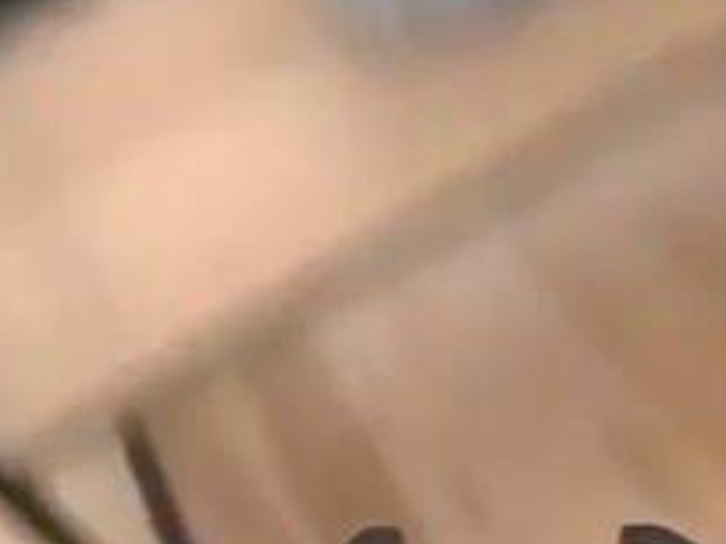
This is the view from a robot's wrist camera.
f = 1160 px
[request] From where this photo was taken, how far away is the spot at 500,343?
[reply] 45.3 centimetres.
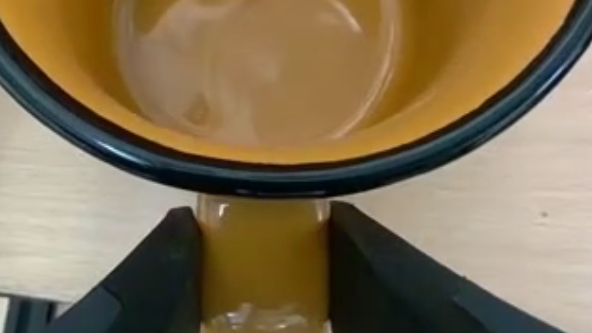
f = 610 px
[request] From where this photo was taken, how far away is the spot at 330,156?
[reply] 8.0 centimetres.
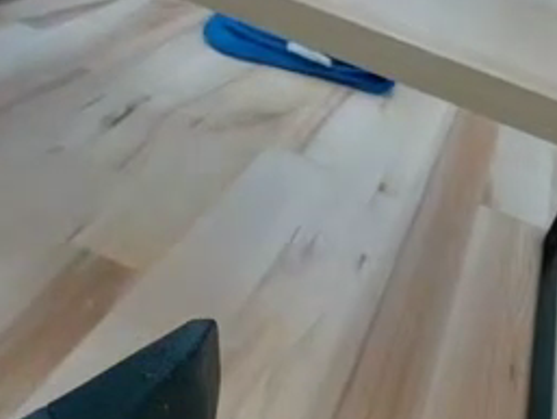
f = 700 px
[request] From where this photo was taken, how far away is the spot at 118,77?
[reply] 44.9 centimetres.
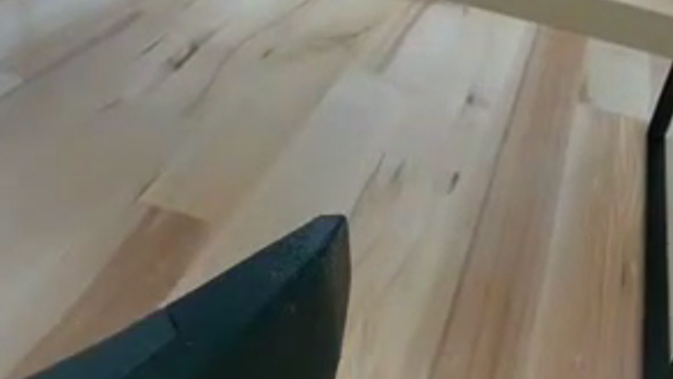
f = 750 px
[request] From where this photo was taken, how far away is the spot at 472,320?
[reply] 28.8 centimetres.
